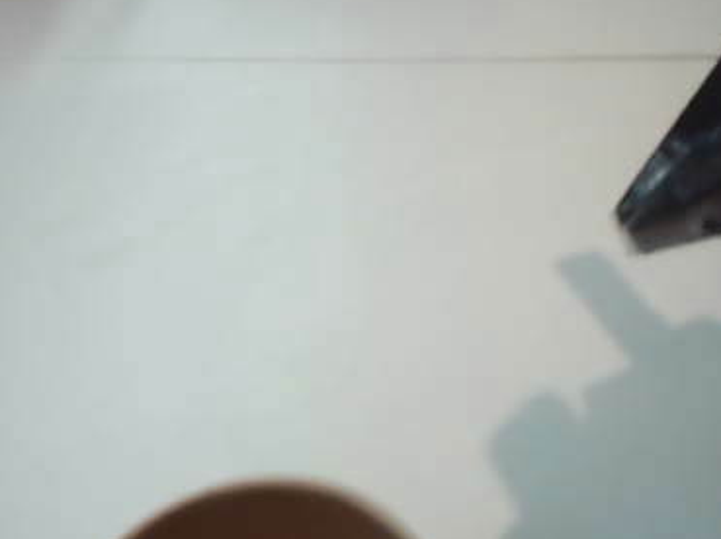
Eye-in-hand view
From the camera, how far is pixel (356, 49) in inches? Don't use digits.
Nineteen inches

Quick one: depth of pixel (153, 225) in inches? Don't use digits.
Fifteen inches

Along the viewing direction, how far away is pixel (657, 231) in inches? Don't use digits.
Six inches

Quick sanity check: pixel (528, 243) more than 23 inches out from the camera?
No

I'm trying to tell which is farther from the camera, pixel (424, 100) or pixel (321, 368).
Pixel (424, 100)

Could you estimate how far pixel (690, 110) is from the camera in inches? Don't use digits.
Six inches

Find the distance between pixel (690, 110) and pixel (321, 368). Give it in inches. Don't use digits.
Eight inches

